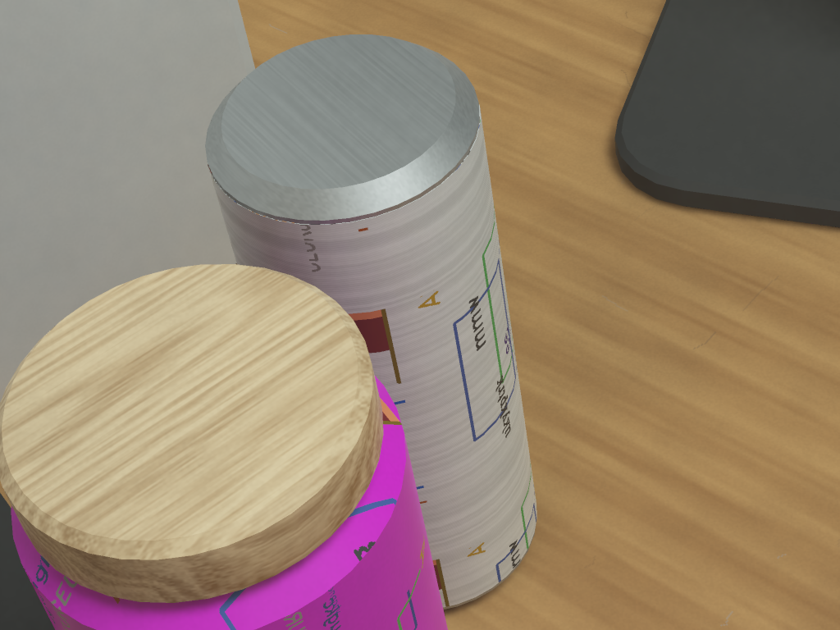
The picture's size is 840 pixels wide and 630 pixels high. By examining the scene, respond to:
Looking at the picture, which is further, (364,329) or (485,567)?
(485,567)

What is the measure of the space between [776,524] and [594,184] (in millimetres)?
129

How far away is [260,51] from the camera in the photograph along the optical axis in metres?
0.570

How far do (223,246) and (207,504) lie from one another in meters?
0.243

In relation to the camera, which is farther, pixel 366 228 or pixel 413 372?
pixel 413 372

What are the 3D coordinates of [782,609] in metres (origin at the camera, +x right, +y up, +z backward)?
(0.082, -0.067, -0.400)

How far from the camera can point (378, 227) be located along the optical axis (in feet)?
1.049

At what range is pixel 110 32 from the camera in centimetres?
43.2

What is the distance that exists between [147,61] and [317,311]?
0.181 m

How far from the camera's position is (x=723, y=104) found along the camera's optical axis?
0.507m

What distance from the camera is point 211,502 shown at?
258 mm

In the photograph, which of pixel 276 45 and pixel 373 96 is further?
pixel 276 45

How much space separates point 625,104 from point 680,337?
8.7cm

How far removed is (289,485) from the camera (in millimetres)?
258

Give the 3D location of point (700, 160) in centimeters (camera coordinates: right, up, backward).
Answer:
(7.9, 4.3, -49.2)

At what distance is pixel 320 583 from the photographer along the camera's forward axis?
269mm

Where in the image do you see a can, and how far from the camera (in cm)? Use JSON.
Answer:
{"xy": [404, 257], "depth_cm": 32.7}

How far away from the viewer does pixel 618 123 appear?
510mm
